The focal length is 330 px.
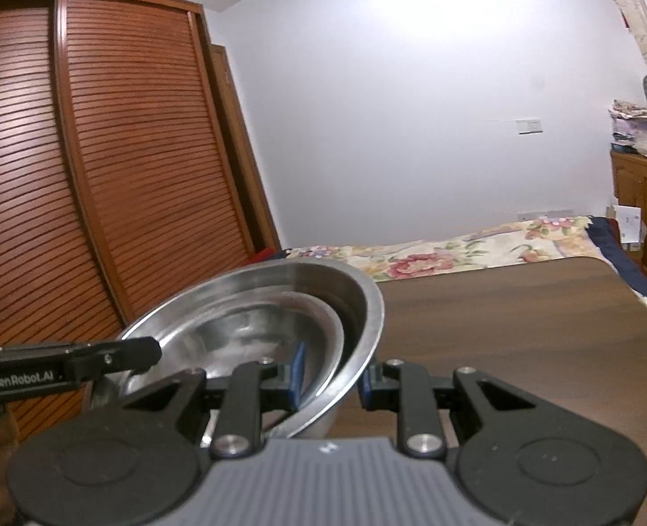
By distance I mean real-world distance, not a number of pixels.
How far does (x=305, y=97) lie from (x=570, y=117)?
5.903 ft

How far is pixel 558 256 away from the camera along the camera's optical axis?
93.5 centimetres

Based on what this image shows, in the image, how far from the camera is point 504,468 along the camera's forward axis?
41 millimetres

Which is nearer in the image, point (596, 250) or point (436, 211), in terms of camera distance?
point (596, 250)

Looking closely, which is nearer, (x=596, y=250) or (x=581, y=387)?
(x=581, y=387)

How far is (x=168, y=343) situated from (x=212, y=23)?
9.202 ft

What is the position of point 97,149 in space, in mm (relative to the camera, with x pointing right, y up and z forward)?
(-699, 354, 796)

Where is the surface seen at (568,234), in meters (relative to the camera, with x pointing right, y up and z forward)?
(0.960, 0.119, 1.030)

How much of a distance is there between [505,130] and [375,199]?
3.301 feet

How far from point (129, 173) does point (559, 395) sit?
1164mm

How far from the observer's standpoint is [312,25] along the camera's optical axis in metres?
1.868

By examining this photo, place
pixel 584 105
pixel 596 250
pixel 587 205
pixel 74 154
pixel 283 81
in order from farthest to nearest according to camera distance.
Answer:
pixel 283 81 → pixel 587 205 → pixel 584 105 → pixel 596 250 → pixel 74 154

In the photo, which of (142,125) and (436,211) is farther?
(436,211)

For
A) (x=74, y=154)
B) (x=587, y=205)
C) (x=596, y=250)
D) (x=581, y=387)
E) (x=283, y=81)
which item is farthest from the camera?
(x=283, y=81)

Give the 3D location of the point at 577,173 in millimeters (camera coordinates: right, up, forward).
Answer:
(1618, 584, 1587)

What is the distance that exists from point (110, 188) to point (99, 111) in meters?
0.265

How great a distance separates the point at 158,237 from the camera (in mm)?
1025

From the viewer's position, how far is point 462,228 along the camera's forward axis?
6.711 ft

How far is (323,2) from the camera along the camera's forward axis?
5.815 ft

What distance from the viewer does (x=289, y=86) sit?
6.943 ft

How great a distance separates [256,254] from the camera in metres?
1.497

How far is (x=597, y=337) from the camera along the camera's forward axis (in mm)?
228

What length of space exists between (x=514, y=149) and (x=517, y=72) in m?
0.509
